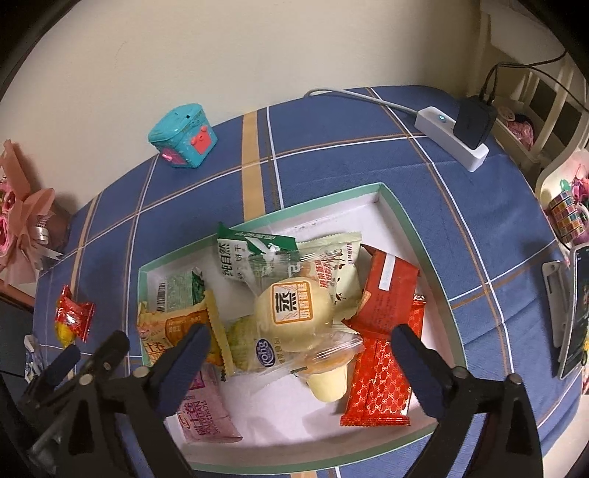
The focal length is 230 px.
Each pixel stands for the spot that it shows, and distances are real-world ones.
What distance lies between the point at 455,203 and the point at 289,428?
11.70 inches

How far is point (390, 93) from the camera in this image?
31.2 cm

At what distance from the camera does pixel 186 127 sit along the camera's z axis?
0.825 feet

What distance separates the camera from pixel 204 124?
281 millimetres

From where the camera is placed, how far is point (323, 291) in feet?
0.49

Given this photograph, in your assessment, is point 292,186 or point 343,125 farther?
point 343,125

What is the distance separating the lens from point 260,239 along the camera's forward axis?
190 mm

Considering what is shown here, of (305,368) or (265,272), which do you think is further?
(265,272)

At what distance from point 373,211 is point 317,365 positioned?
0.537ft

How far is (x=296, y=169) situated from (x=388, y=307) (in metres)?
0.20

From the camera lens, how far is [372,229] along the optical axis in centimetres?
22.0

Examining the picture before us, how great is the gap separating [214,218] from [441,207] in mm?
269

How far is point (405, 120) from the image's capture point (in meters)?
0.28

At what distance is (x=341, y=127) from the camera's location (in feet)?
0.94

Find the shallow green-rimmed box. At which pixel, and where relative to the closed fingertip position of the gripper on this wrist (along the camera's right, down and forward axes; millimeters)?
[405,217], offset (98, -75, 61)

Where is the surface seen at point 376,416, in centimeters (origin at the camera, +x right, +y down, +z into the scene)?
(6.4, 12.9, 14.3)

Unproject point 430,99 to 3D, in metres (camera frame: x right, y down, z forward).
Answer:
(0.254, -0.306, 0.298)
